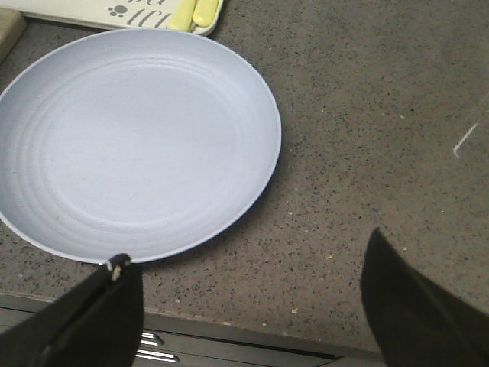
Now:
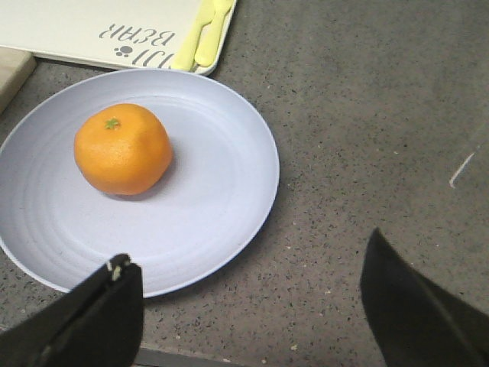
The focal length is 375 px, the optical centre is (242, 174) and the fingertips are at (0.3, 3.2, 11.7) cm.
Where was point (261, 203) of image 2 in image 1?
[262, 169]
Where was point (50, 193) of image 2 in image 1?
[44, 158]
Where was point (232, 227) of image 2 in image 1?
[232, 193]
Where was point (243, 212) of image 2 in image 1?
[243, 177]
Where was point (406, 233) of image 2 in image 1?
[410, 199]
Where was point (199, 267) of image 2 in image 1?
[198, 232]
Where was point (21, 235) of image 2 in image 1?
[15, 200]
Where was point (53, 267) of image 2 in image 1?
[49, 231]
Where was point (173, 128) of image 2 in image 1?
[170, 90]
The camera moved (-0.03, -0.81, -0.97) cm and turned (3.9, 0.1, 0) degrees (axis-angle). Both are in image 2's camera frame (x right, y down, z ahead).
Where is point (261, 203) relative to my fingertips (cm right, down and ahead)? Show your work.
Match in image 1: (262, 169)
Lens distortion: small
Corrected for the turn = (262, 169) rotated by (-3.9, -0.1, 0) degrees = (261, 195)
Disparity in y = 195 - 203 = -8 px, too small to triangulate
Depth ≈ 30.1 cm
Right of the camera = (x - centre x) · depth / focal length = (261 - 242) · 30.1 / 375 = 1.5 cm
Down from the camera = (y - centre y) · depth / focal length = (203 - 174) · 30.1 / 375 = 2.3 cm
Offset = (right, down, depth) - fingertips = (1.5, 2.3, 30.1) - (0.3, 3.2, 11.7) = (1.2, -0.9, 18.4) cm
Between the fingers? no
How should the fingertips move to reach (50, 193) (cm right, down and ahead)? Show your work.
Match in image 1: (44, 158)
Lens distortion: small
Corrected for the turn = (44, 158) rotated by (-3.9, -0.1, 0) degrees = (43, 184)
Disparity in y = 184 - 193 = -9 px, too small to triangulate
Depth ≈ 31.6 cm
Right of the camera ≈ -15.9 cm
Down from the camera ≈ 1.6 cm
Offset = (right, down, depth) - fingertips = (-15.9, 1.6, 31.6) - (0.3, 3.2, 11.7) = (-16.2, -1.6, 19.9) cm
Between the fingers? no
